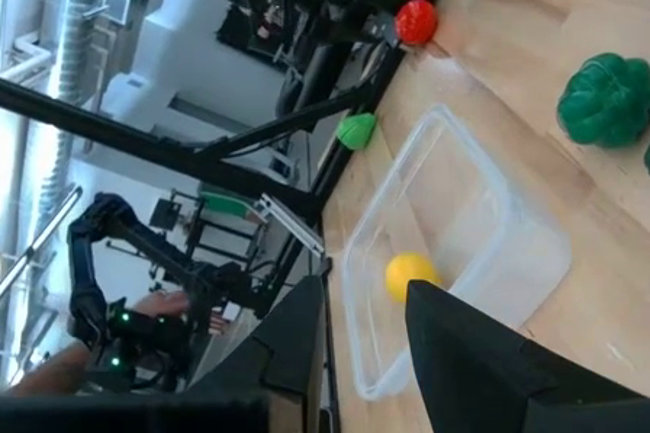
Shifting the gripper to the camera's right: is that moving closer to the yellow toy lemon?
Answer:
yes
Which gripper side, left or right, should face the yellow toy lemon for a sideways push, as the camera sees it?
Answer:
right
